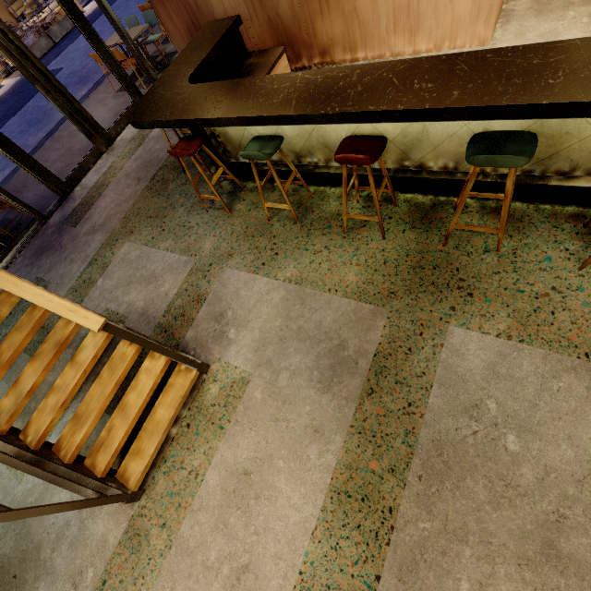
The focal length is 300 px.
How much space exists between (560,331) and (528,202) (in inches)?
49.6

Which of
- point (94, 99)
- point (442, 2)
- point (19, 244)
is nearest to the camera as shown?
point (442, 2)

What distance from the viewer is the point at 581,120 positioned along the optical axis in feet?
6.98

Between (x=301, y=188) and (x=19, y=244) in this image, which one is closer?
(x=301, y=188)

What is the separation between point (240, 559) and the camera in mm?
2205

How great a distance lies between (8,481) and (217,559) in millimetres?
2680

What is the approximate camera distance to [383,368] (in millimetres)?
2490

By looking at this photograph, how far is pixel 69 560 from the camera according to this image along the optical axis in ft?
8.55

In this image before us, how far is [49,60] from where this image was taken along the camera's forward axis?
44.8ft

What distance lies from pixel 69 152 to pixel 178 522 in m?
7.99

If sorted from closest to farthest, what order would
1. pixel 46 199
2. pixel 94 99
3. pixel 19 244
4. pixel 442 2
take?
pixel 442 2
pixel 19 244
pixel 46 199
pixel 94 99

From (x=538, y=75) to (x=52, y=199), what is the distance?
7.69m

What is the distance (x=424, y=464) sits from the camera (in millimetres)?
2111

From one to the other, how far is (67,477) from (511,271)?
4104mm

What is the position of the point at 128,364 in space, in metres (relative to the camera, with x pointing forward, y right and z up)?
(2.79, -1.57, -0.65)

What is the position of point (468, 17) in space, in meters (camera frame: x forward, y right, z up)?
(3.74, 2.19, 3.52)

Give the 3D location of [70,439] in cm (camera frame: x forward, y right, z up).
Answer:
(259, -197, -126)

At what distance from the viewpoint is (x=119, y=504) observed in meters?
2.69

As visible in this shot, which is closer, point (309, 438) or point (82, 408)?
point (309, 438)

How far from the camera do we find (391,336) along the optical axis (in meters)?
2.59

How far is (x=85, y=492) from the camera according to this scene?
2.32 m

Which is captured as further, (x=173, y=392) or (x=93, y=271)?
(x=93, y=271)

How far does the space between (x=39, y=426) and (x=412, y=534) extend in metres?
3.08
